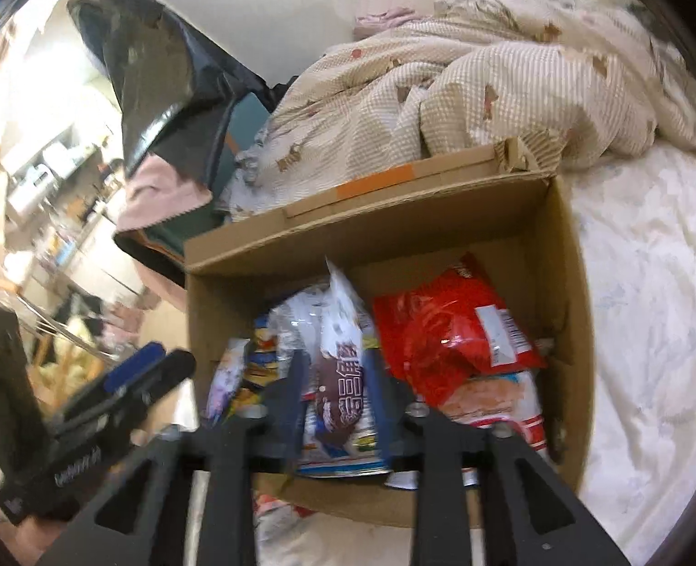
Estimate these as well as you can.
Which is the closer of the two, the surface at 264,186 or the surface at 389,504?
[A] the surface at 389,504
[B] the surface at 264,186
Answer: A
Give me the range from the camera to the surface at 567,202.
[A] 4.5 centimeters
[B] 10.2 centimeters
[C] 6.8 centimeters
Answer: B
What's the length of the vector from the surface at 389,504 to the surface at 248,295?
[A] 6.6 centimeters
[B] 12.4 centimeters
[C] 23.3 centimeters
Answer: C
the surface at 480,263 further from lens than the surface at 554,294
[A] Yes
[B] No
Answer: A
Which of the surface at 248,295 and the surface at 120,374 is the camera farther from?
[A] the surface at 248,295
[B] the surface at 120,374
Answer: A
Give me the direct distance from the surface at 554,294 to the surface at 480,263.
[A] 7.3 centimeters
[B] 3.7 centimeters
[C] 0.9 centimeters
[D] 1.8 centimeters
Answer: A
Estimate the true distance between the surface at 567,202 and the surface at 120,374.
[A] 29.4 centimeters
[B] 47.5 centimeters
Answer: A
